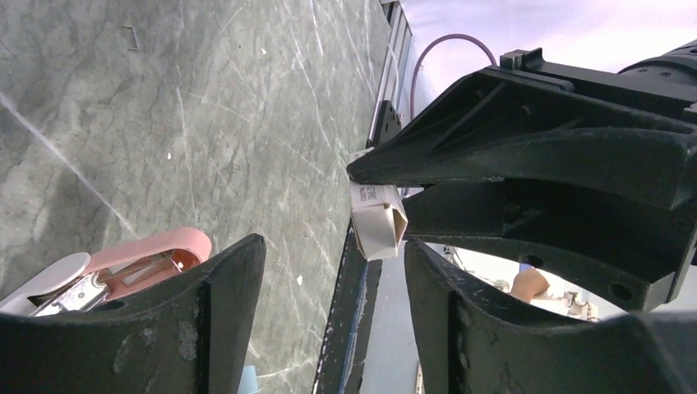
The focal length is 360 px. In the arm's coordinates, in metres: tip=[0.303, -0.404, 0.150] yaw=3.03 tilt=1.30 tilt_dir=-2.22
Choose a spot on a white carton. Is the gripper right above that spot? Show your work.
White carton: pixel (378, 217)
Going straight down, the gripper lands at: (142, 235)
Error right in the picture ≈ 0.008 m
Error up in the picture ≈ 0.010 m
Picture right, in the arm's axes = (cos(yaw), sin(yaw)) = (cos(3.03), sin(3.03)) = (-0.994, 0.111)
Picture up, in the arm's axes = (-sin(yaw), cos(yaw)) = (-0.111, -0.994)
Move = error right · picture right + error up · picture up = 0.008 · (-0.994, 0.111) + 0.010 · (-0.111, -0.994) = (-0.009, -0.009) m
Goal = tip + move = (0.303, -0.404) + (-0.009, -0.009) = (0.294, -0.413) m
Distance to move = √((-0.009)² + (-0.009)²) = 0.013 m
Lined up (within 0.02 m)? 0.013 < 0.02, so yes
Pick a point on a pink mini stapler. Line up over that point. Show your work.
Pink mini stapler: pixel (88, 279)
Going straight down, the gripper lands at: (142, 235)
Error right in the picture ≈ -0.038 m
Error up in the picture ≈ -0.020 m
Picture right, in the arm's axes = (cos(yaw), sin(yaw)) = (cos(3.03), sin(3.03)) = (-0.994, 0.111)
Picture up, in the arm's axes = (-sin(yaw), cos(yaw)) = (-0.111, -0.994)
Move = error right · picture right + error up · picture up = -0.038 · (-0.994, 0.111) + (-0.020) · (-0.111, -0.994) = (0.040, 0.016) m
Goal = tip + move = (0.303, -0.404) + (0.040, 0.016) = (0.343, -0.388) m
Distance to move = √(0.040² + 0.016²) = 0.043 m
Already lined up (within 0.02 m)? 0.043 ≥ 0.02, so no
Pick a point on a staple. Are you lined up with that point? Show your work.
Staple: pixel (131, 48)
Going straight down, the gripper lands at: (142, 235)
Error right in the picture ≈ -0.017 m
Error up in the picture ≈ 0.110 m
Picture right, in the arm's axes = (cos(yaw), sin(yaw)) = (cos(3.03), sin(3.03)) = (-0.994, 0.111)
Picture up, in the arm's axes = (-sin(yaw), cos(yaw)) = (-0.111, -0.994)
Move = error right · picture right + error up · picture up = -0.017 · (-0.994, 0.111) + 0.110 · (-0.111, -0.994) = (0.005, -0.111) m
Goal = tip + move = (0.303, -0.404) + (0.005, -0.111) = (0.308, -0.515) m
Distance to move = √(0.005² + (-0.111)²) = 0.111 m
Lined up (within 0.02 m)? 0.111 ≥ 0.02, so no
